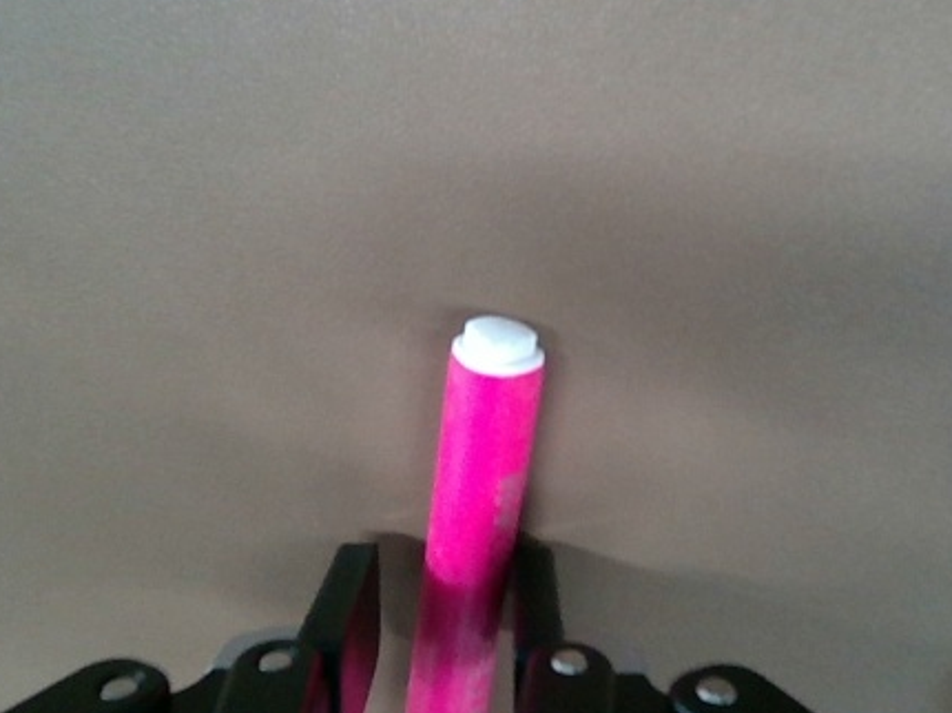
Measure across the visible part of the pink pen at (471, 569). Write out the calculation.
Actual size ≈ 1.4 cm
Endpoints: (426, 563), (505, 574)
Size in the image = √((505 - 426)² + (574 - 563)²) = 80 px
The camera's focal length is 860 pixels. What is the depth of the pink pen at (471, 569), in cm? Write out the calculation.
Depth = focal length · actual size / size in the image = 860 · 1.4 / 80 = 15.1 cm
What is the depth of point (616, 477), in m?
0.152
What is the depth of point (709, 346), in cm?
14.4
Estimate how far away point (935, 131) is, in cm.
13.1
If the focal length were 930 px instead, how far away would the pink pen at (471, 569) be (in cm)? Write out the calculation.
Depth = focal length · actual size / size in the image = 930 · 1.4 / 80 = 16.3 cm
